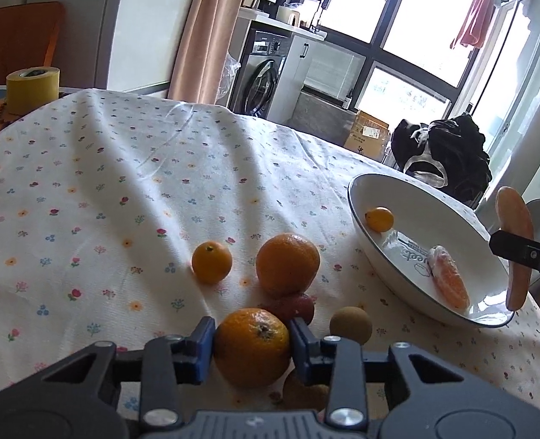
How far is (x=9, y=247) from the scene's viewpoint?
15.3 cm

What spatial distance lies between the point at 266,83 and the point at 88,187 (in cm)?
179.8

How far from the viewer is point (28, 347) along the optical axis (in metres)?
0.12

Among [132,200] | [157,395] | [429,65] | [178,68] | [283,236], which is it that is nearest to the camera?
[157,395]

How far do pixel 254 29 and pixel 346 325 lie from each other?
5.197 feet

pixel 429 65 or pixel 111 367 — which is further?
pixel 429 65

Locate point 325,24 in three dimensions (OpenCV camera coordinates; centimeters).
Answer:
(49.8, -172.0, 238.2)

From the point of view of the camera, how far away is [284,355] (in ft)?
0.40

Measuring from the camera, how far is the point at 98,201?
21.4 cm

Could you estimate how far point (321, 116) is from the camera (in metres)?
2.67

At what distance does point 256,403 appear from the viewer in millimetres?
137

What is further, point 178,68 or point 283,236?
point 178,68

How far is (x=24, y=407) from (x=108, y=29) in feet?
3.07

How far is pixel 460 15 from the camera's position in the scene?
1.81m

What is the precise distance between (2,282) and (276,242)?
0.17m

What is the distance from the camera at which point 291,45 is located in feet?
6.25

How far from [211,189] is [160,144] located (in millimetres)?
92

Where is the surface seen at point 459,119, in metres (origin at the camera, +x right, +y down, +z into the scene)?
(0.768, -0.423, 1.081)

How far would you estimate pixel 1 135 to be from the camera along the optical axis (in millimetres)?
229

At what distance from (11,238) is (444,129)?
131.6 centimetres

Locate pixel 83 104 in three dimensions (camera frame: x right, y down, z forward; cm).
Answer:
(-23.4, -15.3, 33.6)

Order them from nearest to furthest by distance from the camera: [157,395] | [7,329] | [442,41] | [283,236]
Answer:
[157,395] < [7,329] < [283,236] < [442,41]

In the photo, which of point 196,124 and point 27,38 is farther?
point 27,38
